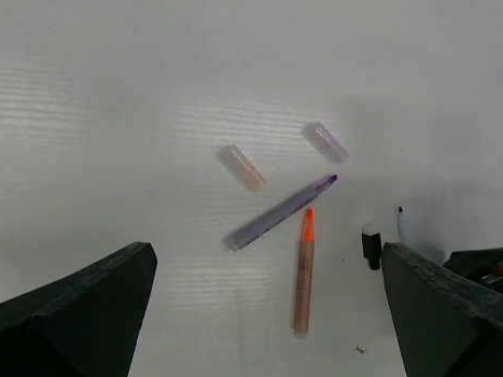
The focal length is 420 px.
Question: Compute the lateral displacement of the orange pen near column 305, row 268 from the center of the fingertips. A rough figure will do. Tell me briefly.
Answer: Estimate: 24 millimetres to the right.

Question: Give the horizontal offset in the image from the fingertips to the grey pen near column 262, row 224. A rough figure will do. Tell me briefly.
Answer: Around 10 millimetres to the left.

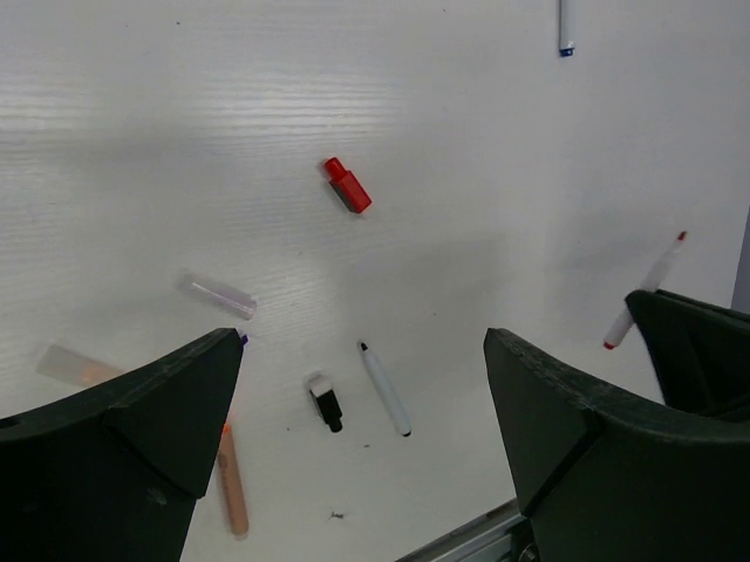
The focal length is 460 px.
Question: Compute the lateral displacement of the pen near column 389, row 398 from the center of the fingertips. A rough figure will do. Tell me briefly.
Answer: Estimate: 14 millimetres to the right.

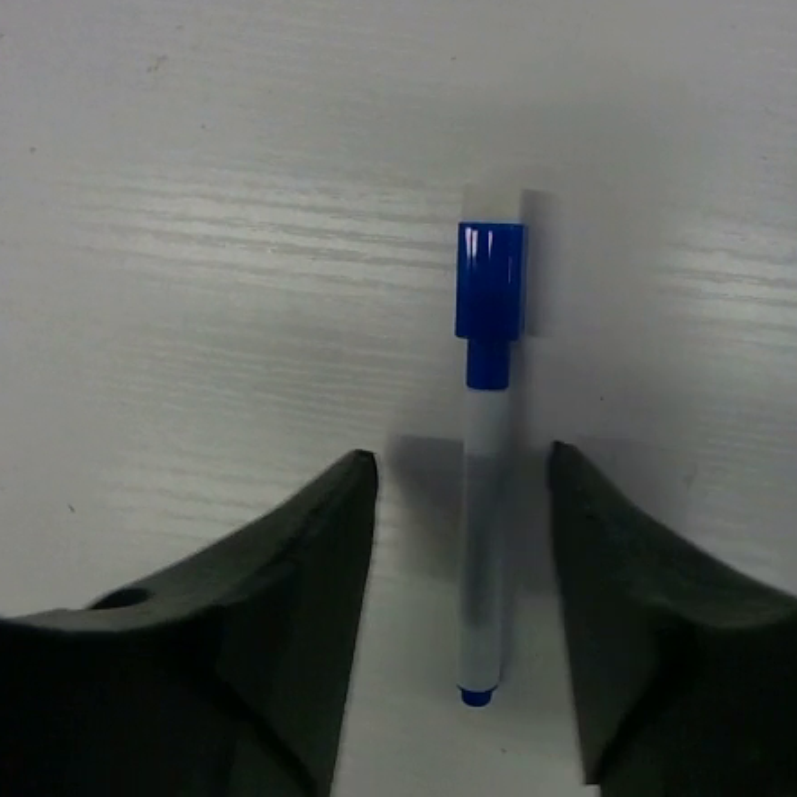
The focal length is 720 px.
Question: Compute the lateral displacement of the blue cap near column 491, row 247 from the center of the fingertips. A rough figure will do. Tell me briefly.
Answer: Estimate: 6 millimetres to the right.

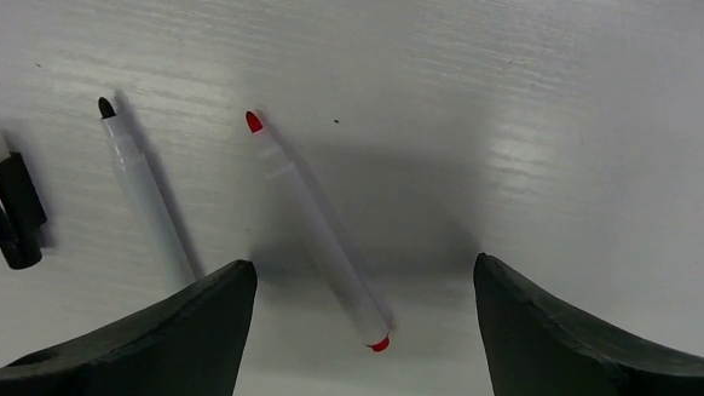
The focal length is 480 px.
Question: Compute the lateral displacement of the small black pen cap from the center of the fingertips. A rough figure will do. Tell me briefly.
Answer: Estimate: 98 millimetres to the left.

